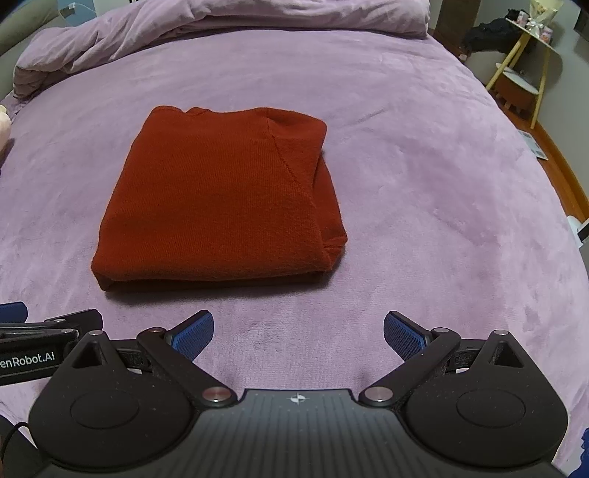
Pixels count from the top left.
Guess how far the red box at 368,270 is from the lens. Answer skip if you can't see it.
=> skip
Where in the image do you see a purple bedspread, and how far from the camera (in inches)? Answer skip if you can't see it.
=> 423,177, 12.5 inches
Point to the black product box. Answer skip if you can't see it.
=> skip
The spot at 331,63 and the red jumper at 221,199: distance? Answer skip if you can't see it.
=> around 17.6 inches
